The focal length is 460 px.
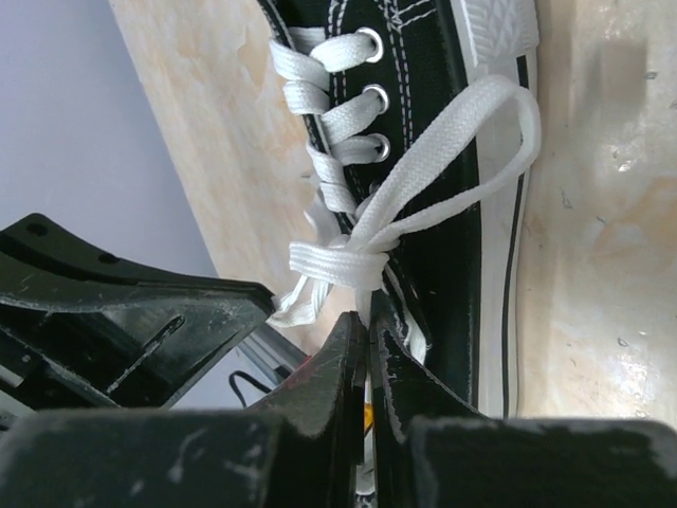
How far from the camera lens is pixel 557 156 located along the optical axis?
12.5 centimetres

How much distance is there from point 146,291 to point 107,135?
44.5cm

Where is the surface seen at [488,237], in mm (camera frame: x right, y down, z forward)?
(45, -5, 133)

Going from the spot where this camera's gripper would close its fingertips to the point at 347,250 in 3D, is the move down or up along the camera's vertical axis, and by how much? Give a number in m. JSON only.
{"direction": "up", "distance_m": 0.022}

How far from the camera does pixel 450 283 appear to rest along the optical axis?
14.4 centimetres

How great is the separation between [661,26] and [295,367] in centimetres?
44.1

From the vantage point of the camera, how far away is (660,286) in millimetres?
114

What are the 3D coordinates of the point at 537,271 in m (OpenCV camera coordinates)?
(0.067, 0.006, 0.148)

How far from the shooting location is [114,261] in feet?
0.71

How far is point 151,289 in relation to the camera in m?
0.20

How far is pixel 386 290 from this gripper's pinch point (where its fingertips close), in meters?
0.01

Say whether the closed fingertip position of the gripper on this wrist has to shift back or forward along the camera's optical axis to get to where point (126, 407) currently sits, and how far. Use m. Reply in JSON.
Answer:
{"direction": "forward", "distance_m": 0.054}

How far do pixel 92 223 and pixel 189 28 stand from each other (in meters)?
0.34

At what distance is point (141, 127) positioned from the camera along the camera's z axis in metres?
0.58

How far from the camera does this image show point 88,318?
0.20 meters

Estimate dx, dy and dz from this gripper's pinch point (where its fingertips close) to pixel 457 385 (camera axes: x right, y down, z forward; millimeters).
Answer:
(34, 27, 17)

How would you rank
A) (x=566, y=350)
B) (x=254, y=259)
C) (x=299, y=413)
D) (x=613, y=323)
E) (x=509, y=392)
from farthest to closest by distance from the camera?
1. (x=254, y=259)
2. (x=509, y=392)
3. (x=566, y=350)
4. (x=613, y=323)
5. (x=299, y=413)

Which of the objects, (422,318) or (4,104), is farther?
(4,104)

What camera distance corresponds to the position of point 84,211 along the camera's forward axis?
1.884ft

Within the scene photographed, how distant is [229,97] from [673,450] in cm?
33.3

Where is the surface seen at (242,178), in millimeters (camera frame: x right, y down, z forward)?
(-74, -59, 369)

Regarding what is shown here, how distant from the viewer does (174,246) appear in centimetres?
63.3

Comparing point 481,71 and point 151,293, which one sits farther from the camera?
point 151,293

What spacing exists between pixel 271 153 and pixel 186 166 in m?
0.24

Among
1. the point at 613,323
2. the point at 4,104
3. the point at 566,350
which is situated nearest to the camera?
the point at 613,323

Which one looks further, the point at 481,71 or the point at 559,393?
the point at 559,393

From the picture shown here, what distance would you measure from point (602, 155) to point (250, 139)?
0.825 feet
